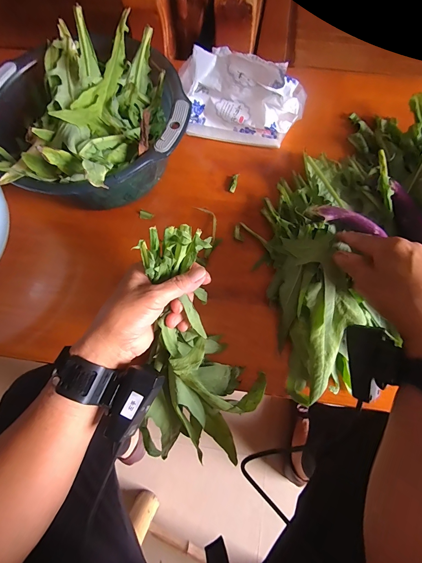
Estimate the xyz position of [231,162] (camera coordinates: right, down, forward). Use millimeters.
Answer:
(34, -193, 462)

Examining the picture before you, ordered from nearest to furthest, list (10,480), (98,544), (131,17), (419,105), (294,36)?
(10,480)
(98,544)
(419,105)
(131,17)
(294,36)

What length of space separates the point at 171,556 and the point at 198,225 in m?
0.77

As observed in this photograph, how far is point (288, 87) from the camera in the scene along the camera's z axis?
40.2 cm

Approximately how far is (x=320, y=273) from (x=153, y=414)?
0.27m

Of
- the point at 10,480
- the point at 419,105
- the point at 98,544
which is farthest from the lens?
the point at 419,105

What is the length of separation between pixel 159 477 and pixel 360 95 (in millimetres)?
933

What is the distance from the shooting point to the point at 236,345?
376mm

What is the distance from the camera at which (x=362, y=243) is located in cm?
31.1

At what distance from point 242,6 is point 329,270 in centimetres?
45.5

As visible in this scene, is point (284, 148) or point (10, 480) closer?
point (10, 480)

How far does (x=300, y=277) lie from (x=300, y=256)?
0.03 metres

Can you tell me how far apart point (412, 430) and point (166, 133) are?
406 mm

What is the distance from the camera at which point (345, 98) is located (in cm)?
49.3

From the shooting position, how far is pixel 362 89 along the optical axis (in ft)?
1.62

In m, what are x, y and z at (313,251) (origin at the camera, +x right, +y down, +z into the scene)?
(0.131, -0.038, 0.362)

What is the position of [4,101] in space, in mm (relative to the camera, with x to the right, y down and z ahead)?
(-290, -253, 399)

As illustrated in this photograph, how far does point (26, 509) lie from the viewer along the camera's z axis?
0.803 ft

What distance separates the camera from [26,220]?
0.42 metres

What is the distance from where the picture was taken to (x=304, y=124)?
0.49m

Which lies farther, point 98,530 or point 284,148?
point 284,148

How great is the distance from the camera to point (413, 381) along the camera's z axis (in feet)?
0.78
